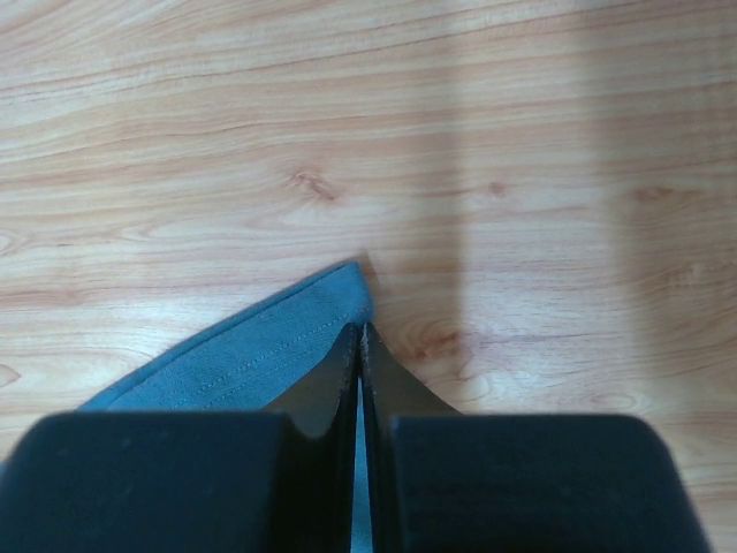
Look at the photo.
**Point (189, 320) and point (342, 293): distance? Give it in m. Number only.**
0.058

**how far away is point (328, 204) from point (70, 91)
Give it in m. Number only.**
0.097

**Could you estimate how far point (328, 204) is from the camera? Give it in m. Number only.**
0.144

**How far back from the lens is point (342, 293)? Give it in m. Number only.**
0.148

